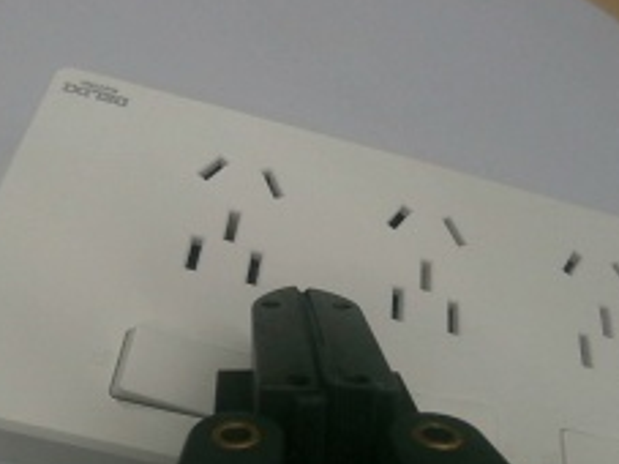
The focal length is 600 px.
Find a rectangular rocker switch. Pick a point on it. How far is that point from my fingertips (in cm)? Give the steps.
Where the fingertips would meet: pixel (280, 337), depth: about 11.2 cm
Rectangular rocker switch: pixel (162, 369), depth: about 10.6 cm
Ahead = object depth - fingertip depth = 10.6 - 11.2 = -0.6 cm
Right of the fingertips: about -2.2 cm
Down from the fingertips: about 0.5 cm
Total distance = sqrt(ahead^2 + right^2 + down^2) = sqrt((-0.6)^2 + (-2.2)^2 + 0.5^2) = 2.3 cm
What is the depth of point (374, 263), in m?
0.128
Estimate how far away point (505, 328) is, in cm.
12.7
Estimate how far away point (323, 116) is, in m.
0.185
